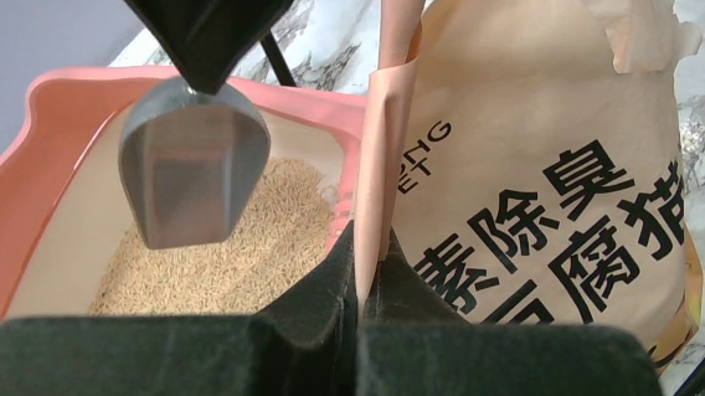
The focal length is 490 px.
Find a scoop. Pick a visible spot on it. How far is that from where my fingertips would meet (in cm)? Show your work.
Where the fingertips would meet: at (372, 232), depth ≈ 14.9 cm
Scoop: at (195, 147), depth ≈ 26.5 cm
Forward = object depth - fingertip depth = 26.5 - 14.9 = 11.6 cm
Right of the fingertips ≈ -10.2 cm
Down from the fingertips ≈ -3.2 cm
Straight-line distance = √(forward² + right² + down²) = √(11.6² + (-10.2)² + (-3.2)²) = 15.8 cm
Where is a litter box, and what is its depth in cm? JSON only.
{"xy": [62, 217], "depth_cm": 43.3}
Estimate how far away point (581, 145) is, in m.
0.14
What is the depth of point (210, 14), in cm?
18.9
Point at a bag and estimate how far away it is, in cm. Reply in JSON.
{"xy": [534, 174], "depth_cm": 14.5}
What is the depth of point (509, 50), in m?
0.13
